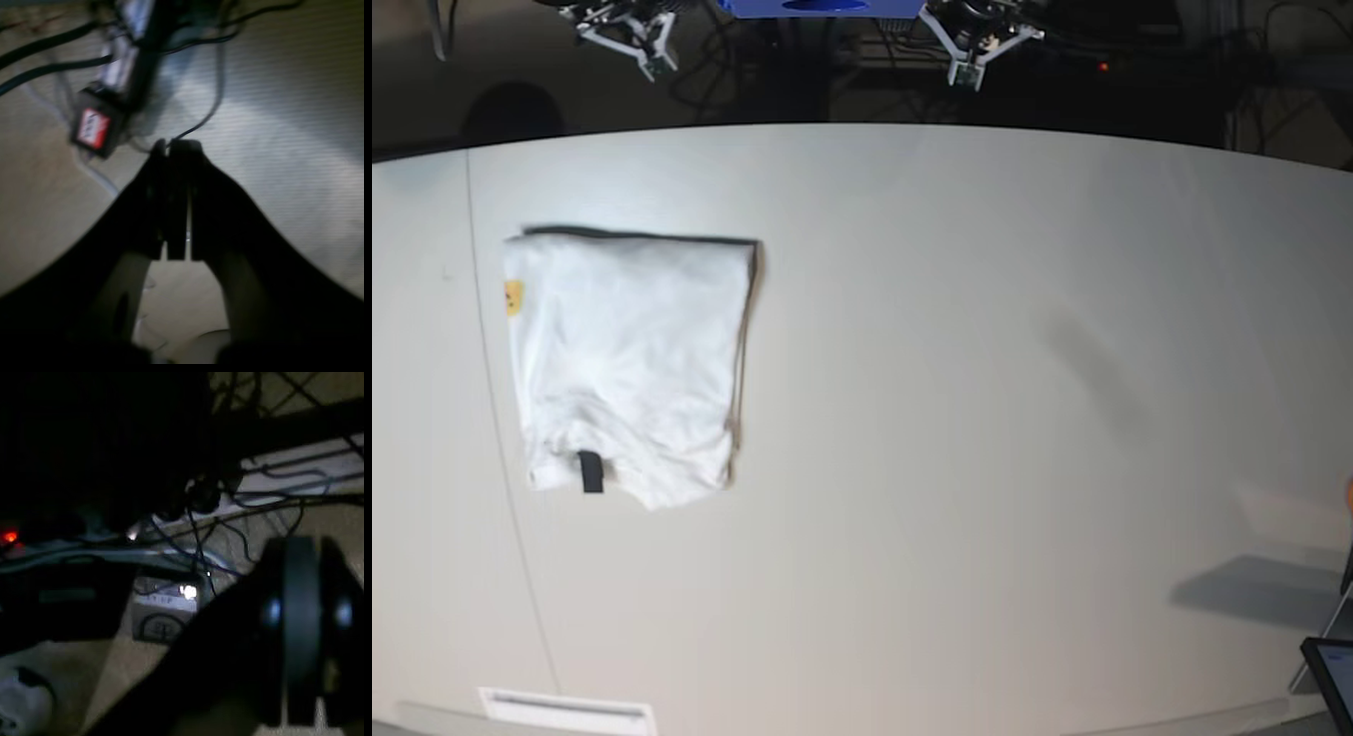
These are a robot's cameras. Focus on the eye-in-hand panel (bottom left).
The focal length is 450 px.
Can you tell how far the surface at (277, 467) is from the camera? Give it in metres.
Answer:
0.515 m.
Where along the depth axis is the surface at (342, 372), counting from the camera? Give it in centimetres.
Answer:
51.4 cm.
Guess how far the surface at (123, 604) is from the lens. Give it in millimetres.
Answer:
654 mm.
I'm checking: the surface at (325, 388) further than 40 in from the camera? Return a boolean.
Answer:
False
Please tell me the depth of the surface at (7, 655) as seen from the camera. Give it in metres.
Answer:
0.712 m.
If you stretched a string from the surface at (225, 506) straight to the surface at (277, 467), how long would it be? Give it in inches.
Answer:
3.1 in.
